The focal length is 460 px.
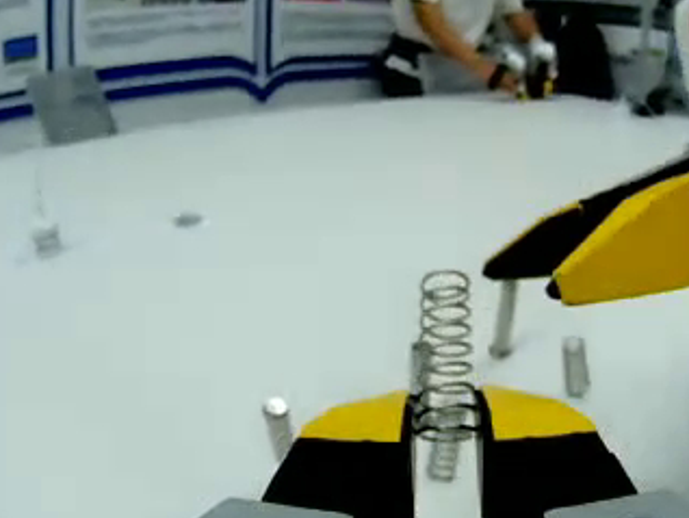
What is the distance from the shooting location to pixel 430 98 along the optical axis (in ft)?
4.68

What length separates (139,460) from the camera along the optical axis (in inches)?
8.90

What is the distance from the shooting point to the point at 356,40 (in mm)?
2487

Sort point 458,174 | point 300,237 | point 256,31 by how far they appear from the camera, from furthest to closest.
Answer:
1. point 256,31
2. point 458,174
3. point 300,237

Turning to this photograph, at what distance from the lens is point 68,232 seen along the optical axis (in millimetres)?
488

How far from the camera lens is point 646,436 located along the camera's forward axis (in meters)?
0.21

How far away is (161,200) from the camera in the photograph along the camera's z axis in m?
0.59

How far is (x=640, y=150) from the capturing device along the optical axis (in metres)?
0.81

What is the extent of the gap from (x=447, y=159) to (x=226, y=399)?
59.8cm

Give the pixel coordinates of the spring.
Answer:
(445, 321)

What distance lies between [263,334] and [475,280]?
190 millimetres

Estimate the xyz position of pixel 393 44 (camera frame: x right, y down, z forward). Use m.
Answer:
(0.164, -0.791, 1.564)

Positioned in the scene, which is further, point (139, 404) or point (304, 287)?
point (304, 287)

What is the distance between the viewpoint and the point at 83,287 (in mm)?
386

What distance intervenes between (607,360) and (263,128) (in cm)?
86.3

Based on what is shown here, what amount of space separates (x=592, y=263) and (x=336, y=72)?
263.4 centimetres

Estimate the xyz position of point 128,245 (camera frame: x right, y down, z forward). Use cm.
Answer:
(-23.5, -0.5, 46.2)

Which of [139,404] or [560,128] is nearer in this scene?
[139,404]
